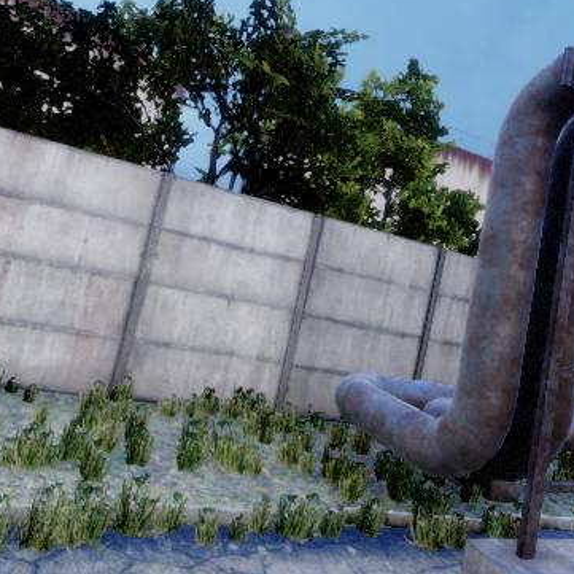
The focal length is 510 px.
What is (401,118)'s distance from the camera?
16865 mm

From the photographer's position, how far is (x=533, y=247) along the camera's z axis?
16.8ft

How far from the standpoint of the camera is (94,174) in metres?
7.99

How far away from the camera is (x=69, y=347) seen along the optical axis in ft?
26.9

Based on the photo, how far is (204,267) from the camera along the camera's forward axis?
349 inches

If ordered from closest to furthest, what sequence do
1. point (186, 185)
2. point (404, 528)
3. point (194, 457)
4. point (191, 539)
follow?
1. point (191, 539)
2. point (404, 528)
3. point (194, 457)
4. point (186, 185)

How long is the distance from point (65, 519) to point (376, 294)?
6.89 m

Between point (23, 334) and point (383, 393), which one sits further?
point (23, 334)

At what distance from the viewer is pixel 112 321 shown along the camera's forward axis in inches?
330

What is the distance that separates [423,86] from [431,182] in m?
3.70

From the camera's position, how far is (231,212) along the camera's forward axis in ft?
29.3

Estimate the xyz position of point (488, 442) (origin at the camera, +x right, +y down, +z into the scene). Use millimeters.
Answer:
(1958, 1461, 5225)

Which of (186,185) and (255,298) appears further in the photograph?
(255,298)

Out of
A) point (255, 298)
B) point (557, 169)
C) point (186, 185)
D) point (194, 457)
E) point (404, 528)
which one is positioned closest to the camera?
point (557, 169)

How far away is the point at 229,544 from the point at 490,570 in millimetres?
2253

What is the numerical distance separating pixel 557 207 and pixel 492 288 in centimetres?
134

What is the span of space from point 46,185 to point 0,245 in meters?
1.11

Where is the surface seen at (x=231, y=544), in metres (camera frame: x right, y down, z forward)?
(-0.51, 2.31, 5.11)

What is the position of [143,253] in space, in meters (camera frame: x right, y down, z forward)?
(-2.36, -0.60, 8.44)

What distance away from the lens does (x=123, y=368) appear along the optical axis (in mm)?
8496

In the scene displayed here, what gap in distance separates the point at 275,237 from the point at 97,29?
5406 mm

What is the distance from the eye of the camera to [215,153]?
41.0 feet
